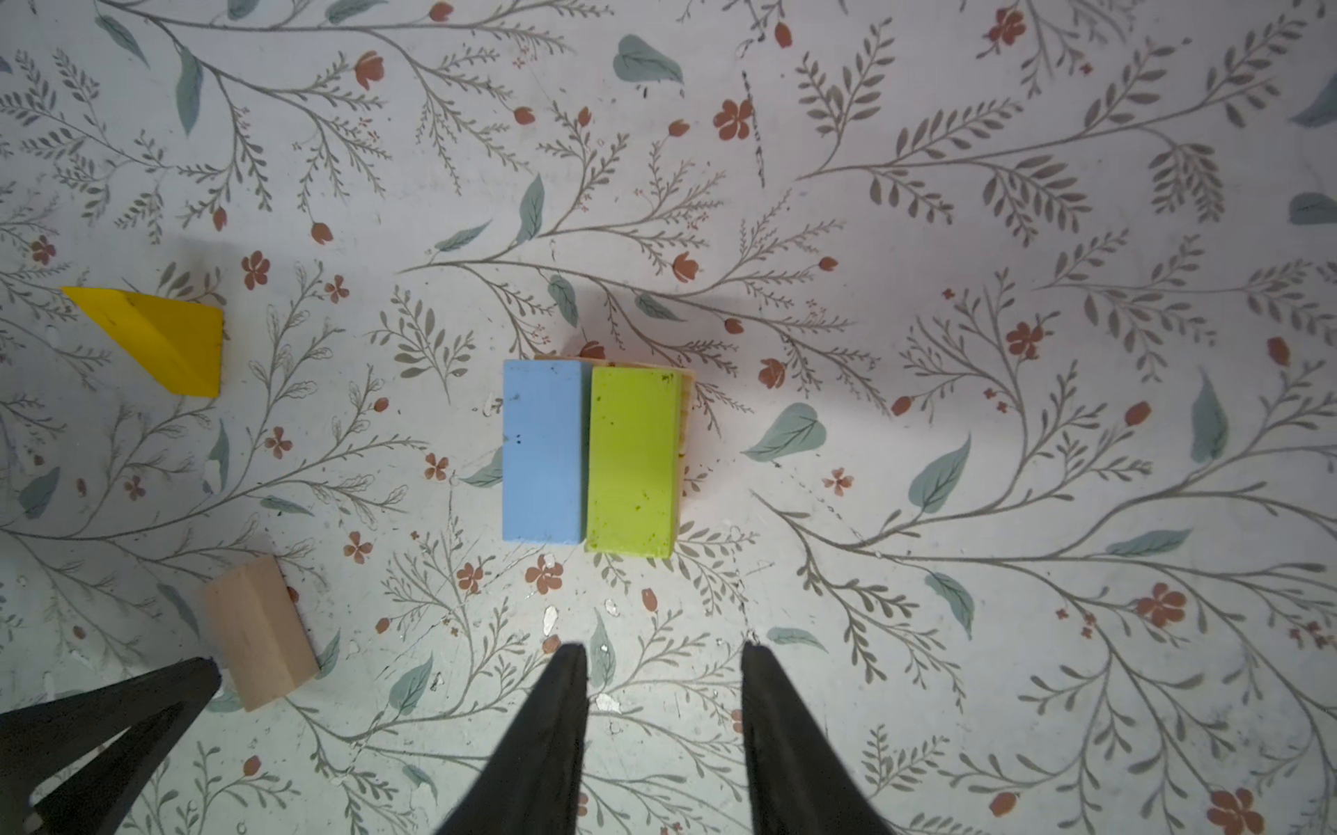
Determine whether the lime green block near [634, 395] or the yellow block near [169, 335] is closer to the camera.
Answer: The lime green block
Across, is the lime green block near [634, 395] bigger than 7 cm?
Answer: No
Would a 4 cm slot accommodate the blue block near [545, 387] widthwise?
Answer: Yes
